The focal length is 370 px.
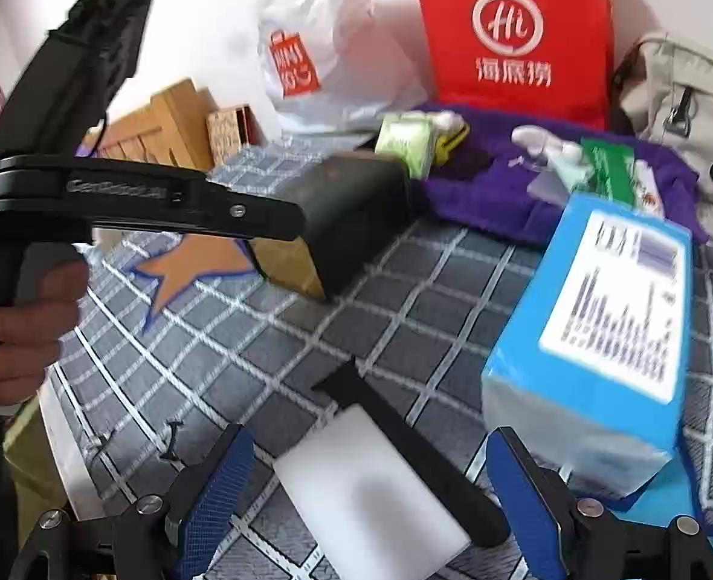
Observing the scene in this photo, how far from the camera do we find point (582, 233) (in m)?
0.178

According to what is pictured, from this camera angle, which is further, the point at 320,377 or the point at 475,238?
the point at 475,238

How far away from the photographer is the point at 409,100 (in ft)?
1.538

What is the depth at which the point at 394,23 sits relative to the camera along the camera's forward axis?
0.498 metres

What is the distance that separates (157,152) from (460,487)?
131.3cm

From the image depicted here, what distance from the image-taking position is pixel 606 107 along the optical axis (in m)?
0.325

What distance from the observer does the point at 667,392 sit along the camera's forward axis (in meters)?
0.104

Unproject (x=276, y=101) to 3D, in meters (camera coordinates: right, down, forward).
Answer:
(-0.128, -0.303, 0.532)

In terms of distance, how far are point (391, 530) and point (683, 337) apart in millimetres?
152

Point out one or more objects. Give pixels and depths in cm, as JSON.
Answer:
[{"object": "black handle", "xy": [424, 461], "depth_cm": 16.4}, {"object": "blue tissue pack", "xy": [599, 332], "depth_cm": 13.2}]

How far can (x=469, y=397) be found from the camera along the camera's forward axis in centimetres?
18.6

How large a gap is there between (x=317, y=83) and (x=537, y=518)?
510 mm

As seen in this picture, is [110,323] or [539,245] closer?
[539,245]

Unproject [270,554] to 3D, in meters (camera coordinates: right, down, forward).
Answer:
(-0.044, 0.127, 0.145)

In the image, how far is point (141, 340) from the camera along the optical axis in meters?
0.284

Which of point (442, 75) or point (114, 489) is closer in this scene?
point (114, 489)

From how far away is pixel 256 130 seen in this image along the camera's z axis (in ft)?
2.872

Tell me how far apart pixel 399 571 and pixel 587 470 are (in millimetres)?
95
